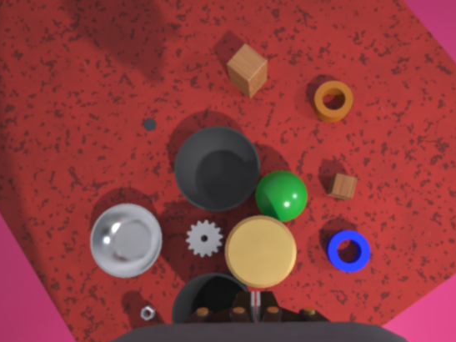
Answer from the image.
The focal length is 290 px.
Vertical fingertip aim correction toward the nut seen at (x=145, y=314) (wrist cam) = down
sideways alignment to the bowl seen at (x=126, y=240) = 7.2 inches to the left
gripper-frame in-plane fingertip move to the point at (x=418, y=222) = 8.9 inches to the right / 0.4 inches up
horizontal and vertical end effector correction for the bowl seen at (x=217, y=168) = 2.1 inches to the left / 3.3 inches up
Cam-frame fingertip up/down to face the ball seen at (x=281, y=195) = up
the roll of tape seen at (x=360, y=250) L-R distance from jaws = 5.5 inches to the right
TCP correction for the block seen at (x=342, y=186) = 4.5 inches to the right / 2.4 inches up
